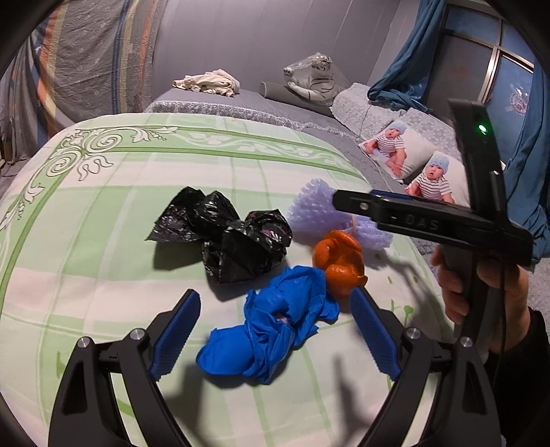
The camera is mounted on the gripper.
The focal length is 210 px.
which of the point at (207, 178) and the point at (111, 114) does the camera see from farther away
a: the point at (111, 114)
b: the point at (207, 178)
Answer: a
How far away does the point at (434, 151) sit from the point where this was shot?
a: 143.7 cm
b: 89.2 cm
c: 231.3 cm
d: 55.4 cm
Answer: b
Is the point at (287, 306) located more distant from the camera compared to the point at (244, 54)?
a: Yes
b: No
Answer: b
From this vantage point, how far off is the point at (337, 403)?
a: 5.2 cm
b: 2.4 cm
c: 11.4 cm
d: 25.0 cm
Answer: c
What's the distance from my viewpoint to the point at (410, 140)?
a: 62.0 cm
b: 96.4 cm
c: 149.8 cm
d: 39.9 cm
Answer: b
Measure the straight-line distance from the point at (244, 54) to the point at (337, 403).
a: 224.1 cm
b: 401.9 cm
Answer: a
